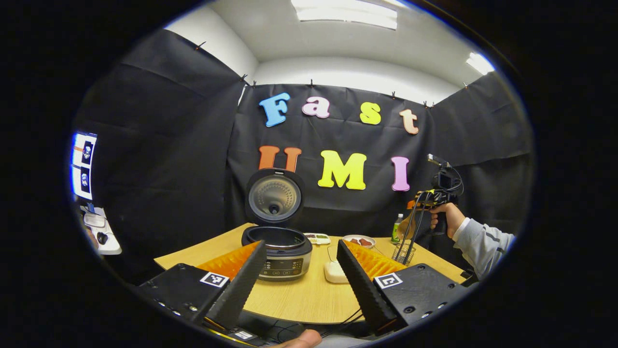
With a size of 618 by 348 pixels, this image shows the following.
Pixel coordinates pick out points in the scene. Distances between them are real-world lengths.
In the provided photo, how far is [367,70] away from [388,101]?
2.470ft

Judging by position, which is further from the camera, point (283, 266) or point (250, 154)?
point (250, 154)

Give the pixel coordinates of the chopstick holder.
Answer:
(402, 251)

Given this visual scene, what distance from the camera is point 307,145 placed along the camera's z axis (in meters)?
1.05

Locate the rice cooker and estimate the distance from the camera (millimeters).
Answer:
(277,252), 344 millimeters

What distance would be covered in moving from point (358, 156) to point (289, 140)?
502mm

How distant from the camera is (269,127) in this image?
1.08m

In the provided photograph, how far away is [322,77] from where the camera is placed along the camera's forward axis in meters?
1.34

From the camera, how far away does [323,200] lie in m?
1.01

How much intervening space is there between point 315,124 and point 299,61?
4.309 ft

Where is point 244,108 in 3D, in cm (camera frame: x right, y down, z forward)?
(-51.5, -62.5, 107.3)

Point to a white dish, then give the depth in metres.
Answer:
(333, 272), 0.391 metres

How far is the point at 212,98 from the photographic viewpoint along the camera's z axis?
788mm

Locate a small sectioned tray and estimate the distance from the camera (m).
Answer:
(316, 238), 0.800 m

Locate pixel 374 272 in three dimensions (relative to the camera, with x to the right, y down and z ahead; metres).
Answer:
(0.047, 0.077, 0.081)

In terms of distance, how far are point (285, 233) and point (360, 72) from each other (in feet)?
6.26

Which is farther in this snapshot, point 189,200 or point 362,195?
point 362,195

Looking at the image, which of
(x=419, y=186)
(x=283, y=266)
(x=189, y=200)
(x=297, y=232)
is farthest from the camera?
(x=419, y=186)

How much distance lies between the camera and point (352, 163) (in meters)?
1.02

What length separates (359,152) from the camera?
1026 millimetres

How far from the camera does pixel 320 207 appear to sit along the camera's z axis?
39.57 inches
